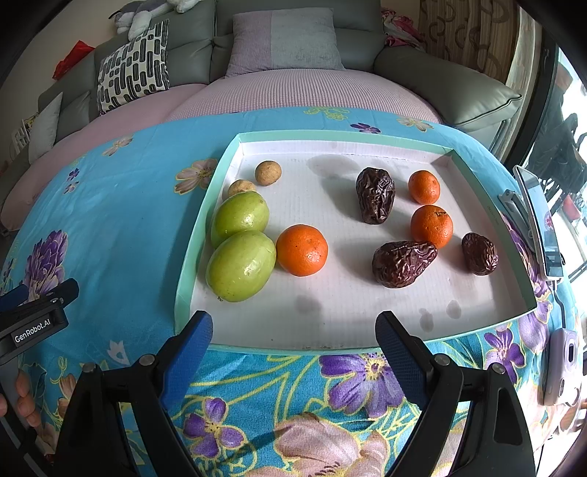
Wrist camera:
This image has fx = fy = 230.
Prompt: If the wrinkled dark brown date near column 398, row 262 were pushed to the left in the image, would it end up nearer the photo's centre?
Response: yes

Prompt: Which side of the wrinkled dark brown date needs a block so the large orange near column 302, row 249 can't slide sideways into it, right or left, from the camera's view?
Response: left

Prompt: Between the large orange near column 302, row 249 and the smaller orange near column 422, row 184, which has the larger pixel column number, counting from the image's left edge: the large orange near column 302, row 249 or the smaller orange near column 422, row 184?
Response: the smaller orange

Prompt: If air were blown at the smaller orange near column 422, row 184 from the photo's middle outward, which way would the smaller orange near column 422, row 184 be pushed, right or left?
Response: right

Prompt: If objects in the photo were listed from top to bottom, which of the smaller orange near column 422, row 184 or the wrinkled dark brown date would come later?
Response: the wrinkled dark brown date

